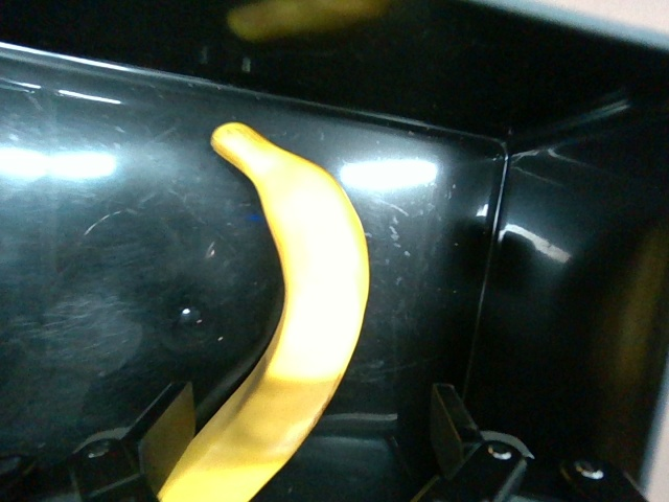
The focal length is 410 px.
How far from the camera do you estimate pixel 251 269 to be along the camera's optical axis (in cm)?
19.7

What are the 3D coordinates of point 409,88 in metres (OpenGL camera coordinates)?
(0.029, 0.068, -0.164)

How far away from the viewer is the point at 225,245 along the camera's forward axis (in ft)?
0.635

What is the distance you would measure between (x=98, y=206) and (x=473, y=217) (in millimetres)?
182

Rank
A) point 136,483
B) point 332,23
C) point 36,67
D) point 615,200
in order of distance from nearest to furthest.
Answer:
point 136,483
point 332,23
point 615,200
point 36,67

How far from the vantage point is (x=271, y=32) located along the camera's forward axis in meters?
0.133

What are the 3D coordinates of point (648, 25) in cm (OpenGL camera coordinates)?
(8.7, 6.4, -11.3)

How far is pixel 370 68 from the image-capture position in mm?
151

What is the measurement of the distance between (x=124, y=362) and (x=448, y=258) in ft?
0.554

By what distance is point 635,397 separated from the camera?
5.41 inches

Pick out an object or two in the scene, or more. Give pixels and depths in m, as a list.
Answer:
- banana [315,282]: 0.167 m

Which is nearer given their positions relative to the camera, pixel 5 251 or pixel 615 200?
pixel 615 200

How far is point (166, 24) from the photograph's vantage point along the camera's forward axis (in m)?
0.137

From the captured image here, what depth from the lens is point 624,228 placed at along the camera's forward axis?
146mm

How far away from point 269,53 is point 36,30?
0.301 ft

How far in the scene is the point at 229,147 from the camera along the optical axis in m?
0.176

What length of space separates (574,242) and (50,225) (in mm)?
227

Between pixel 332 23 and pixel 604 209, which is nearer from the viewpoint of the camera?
pixel 332 23
